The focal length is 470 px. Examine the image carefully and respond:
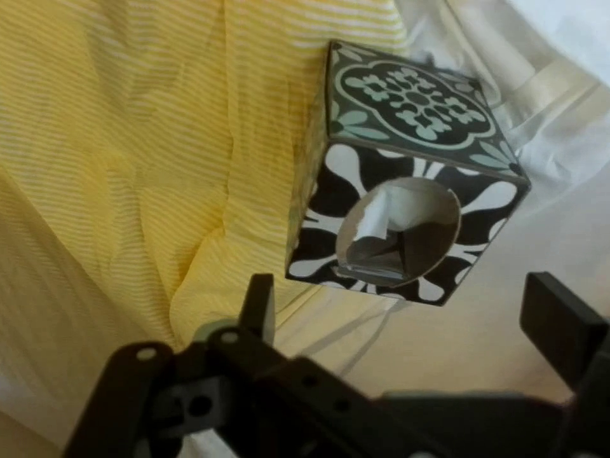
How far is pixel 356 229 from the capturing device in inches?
10.44

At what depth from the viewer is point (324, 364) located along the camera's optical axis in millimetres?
539

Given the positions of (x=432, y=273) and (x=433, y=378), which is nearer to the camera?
(x=432, y=273)

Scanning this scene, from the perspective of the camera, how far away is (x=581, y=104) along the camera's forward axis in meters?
0.292

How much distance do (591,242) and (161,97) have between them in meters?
0.400

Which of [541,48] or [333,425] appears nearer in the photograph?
[333,425]

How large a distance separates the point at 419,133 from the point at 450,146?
0.018 m

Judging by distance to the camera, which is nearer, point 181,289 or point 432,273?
point 432,273

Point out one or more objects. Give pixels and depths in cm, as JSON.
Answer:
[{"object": "tissue box", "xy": [416, 105], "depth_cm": 27.1}]

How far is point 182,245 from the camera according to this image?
543 millimetres

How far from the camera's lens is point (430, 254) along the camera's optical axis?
274mm

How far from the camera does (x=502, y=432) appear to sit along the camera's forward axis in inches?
3.38

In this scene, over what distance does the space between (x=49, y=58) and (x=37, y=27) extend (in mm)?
30

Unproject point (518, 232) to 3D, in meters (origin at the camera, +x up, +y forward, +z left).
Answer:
(-0.003, 0.389, -0.179)

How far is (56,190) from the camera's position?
22.84 inches

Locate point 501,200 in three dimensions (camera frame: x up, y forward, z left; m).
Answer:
(0.015, 0.241, -0.102)

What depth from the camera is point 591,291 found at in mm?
393

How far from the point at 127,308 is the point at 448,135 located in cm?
53.0
